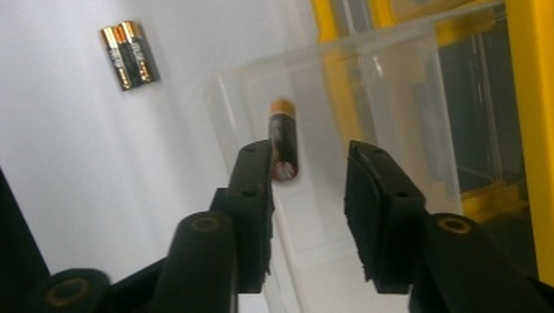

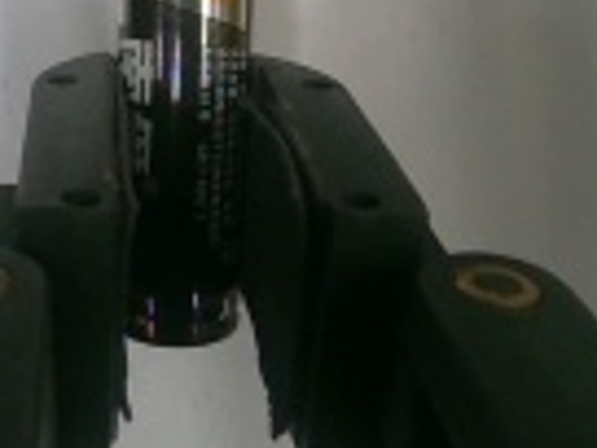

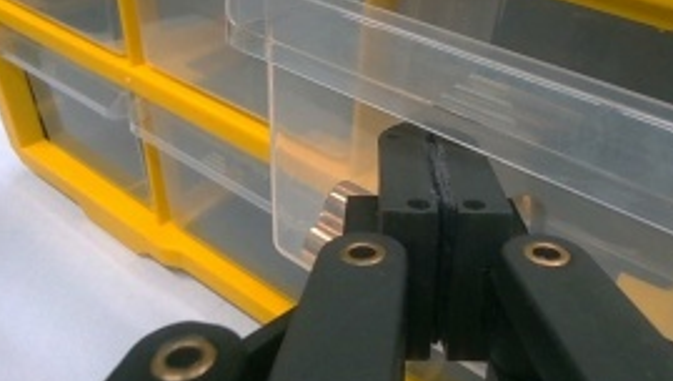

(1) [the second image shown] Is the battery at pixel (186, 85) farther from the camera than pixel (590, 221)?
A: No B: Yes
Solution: A: No
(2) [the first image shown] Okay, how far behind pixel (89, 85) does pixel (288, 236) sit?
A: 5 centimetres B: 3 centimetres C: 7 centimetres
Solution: A: 5 centimetres
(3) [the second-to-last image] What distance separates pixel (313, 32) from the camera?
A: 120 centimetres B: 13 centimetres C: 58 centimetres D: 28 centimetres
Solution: B: 13 centimetres
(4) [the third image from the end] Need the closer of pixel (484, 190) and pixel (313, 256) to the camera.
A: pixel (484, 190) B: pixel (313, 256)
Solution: A: pixel (484, 190)
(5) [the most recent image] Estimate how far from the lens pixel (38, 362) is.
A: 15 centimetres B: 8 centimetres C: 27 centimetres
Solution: C: 27 centimetres
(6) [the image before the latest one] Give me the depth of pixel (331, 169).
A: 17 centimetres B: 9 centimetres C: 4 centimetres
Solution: B: 9 centimetres
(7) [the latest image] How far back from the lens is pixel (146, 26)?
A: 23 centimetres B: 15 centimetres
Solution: A: 23 centimetres
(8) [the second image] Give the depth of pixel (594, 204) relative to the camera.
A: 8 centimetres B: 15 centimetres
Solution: B: 15 centimetres
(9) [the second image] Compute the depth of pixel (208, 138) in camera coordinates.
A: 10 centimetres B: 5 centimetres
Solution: A: 10 centimetres
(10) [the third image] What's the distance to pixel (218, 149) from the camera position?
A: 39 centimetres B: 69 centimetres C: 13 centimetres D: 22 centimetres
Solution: D: 22 centimetres
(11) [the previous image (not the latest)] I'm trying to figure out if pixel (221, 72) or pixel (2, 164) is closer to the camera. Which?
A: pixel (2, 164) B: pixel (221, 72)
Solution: B: pixel (221, 72)
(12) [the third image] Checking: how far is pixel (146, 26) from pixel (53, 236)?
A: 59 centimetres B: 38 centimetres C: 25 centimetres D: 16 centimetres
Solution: D: 16 centimetres
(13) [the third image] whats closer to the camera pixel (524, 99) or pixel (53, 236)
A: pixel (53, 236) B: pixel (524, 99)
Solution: B: pixel (524, 99)
